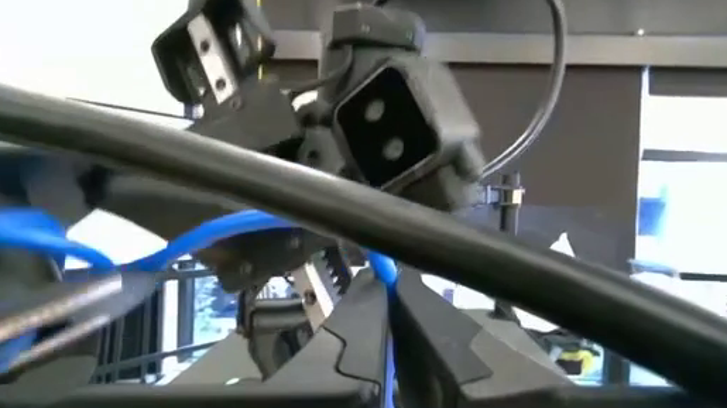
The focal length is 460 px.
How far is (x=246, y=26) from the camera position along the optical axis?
0.210 meters

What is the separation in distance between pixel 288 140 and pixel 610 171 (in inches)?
135.74

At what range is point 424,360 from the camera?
7.2 cm

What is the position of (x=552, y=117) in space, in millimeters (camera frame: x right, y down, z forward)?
(1304, -594, 3191)

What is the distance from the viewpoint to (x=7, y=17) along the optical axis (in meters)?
2.326

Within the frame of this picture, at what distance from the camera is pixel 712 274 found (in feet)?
10.540

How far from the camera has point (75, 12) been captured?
2.623 meters

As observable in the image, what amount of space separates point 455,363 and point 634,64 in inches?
146.02

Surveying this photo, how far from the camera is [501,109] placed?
10.476 feet

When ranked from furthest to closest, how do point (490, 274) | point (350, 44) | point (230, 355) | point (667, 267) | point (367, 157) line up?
point (667, 267)
point (230, 355)
point (350, 44)
point (367, 157)
point (490, 274)

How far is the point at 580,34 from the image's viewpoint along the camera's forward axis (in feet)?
10.341

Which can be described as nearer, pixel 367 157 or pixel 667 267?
pixel 367 157

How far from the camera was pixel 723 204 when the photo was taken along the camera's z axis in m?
3.249

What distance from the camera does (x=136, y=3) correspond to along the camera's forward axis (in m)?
2.943

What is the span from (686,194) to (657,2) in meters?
1.332

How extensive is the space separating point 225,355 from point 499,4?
302.8cm

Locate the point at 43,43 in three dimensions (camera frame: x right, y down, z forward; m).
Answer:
(-1.815, -0.912, 2.480)

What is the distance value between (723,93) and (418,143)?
12.857 feet

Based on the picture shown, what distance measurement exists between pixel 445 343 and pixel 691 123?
3.942m

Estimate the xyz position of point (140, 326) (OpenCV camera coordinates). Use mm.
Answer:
(-1389, 765, 2745)

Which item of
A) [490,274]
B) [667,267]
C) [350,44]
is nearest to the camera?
[490,274]

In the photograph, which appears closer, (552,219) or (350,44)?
(350,44)
